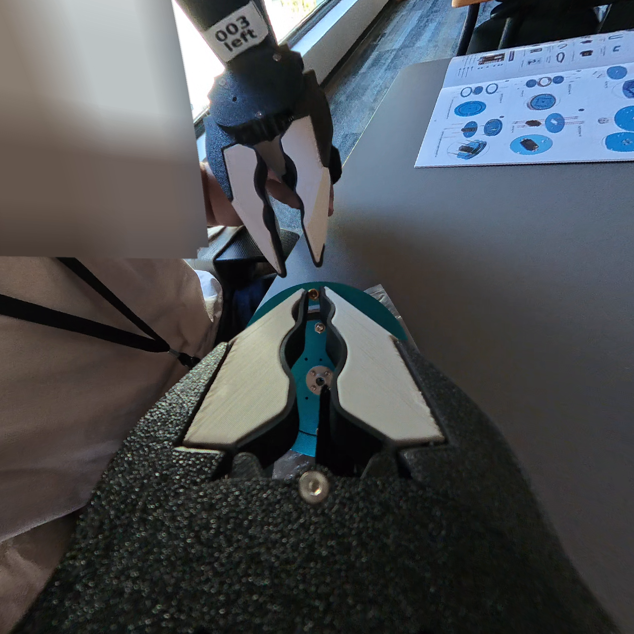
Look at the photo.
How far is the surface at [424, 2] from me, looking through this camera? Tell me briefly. Looks like 306.4 cm.
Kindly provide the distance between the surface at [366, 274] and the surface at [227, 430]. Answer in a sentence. I get 23.1 cm.
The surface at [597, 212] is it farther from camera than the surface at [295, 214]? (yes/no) no
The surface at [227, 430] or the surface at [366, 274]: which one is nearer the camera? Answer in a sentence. The closer one is the surface at [227, 430].
